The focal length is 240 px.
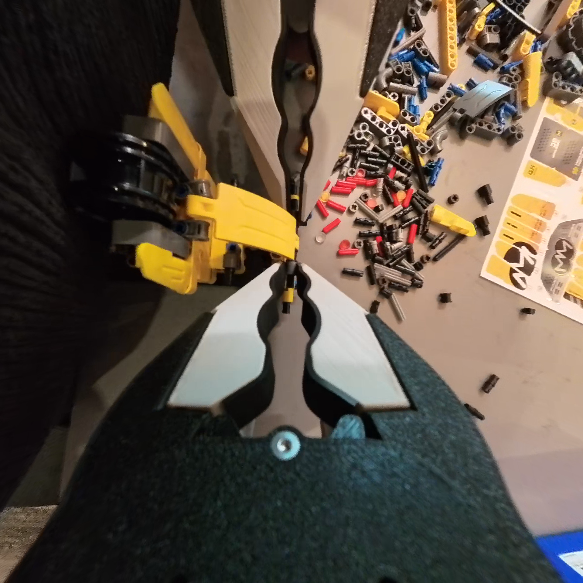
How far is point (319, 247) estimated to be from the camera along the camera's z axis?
0.643 feet

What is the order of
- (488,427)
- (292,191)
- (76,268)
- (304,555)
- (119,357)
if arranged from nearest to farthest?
(304,555), (76,268), (292,191), (119,357), (488,427)

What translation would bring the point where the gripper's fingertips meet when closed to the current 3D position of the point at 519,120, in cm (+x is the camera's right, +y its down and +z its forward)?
(20.2, -13.7, 6.4)

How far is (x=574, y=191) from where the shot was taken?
0.218 m

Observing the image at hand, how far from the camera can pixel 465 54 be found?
0.215 metres

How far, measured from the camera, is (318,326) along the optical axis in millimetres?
92

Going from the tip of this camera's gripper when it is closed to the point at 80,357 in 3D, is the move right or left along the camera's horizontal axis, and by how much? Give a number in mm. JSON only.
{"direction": "left", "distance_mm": 152}

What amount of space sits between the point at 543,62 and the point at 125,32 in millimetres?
330

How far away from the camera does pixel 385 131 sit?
0.646ft

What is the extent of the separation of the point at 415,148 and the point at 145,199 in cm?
20.6

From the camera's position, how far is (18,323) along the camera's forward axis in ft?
0.230

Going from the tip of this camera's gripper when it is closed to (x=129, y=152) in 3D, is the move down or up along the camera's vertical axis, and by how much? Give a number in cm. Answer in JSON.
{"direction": "up", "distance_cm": 2.7}

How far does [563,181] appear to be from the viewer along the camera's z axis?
0.217 m

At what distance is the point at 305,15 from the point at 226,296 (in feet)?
0.545

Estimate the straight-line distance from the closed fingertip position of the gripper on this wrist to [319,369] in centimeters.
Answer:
8.8

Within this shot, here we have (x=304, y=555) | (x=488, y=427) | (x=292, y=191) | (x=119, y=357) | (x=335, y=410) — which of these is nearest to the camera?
(x=304, y=555)

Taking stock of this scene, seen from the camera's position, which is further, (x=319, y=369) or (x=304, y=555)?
(x=319, y=369)

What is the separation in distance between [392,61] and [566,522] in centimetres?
40.5

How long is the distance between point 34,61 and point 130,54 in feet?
0.178

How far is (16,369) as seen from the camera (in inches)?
2.94

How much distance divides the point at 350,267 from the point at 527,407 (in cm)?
18.9

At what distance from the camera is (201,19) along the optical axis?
10.2 cm

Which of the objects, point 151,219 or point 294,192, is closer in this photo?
point 151,219

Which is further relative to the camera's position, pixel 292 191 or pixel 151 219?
pixel 292 191

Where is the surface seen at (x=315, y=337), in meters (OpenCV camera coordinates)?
(0.009, 0.016, 0.088)

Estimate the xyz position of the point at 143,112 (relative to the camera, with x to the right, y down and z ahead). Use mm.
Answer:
(-70, -85, 116)

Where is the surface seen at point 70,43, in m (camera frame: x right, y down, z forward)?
(-0.069, -0.078, 0.077)
